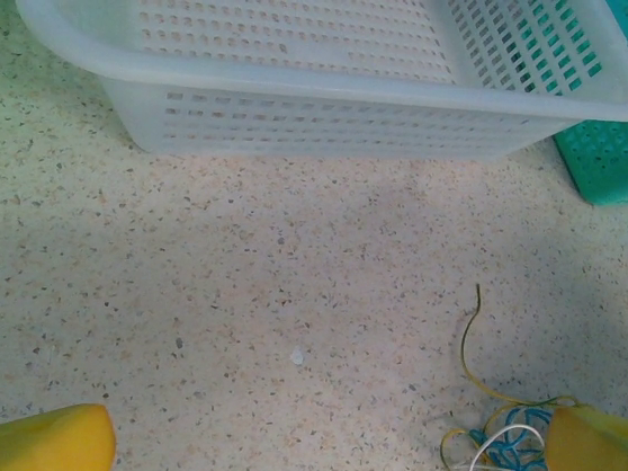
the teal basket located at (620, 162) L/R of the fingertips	right
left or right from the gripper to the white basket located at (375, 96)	right
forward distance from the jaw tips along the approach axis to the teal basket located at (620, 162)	10.9 in
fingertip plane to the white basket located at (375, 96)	5.5 in
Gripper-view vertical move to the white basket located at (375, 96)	up
